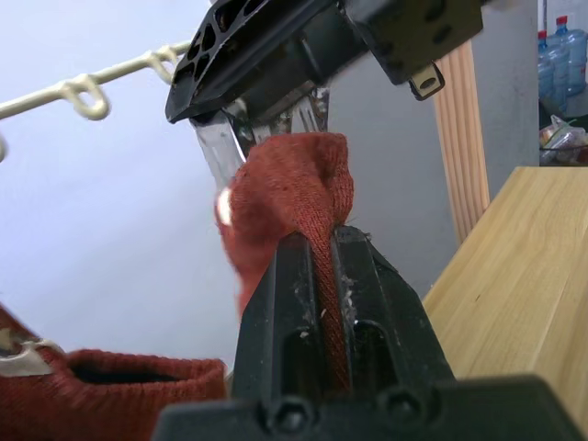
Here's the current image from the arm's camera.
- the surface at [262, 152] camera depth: 11.0 centimetres
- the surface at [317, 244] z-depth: 9.0 centimetres
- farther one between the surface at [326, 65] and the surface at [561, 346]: The surface at [561, 346]
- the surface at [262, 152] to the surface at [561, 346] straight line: 28.4 centimetres
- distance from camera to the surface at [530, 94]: 90.4 centimetres
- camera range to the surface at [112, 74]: 13.8 centimetres
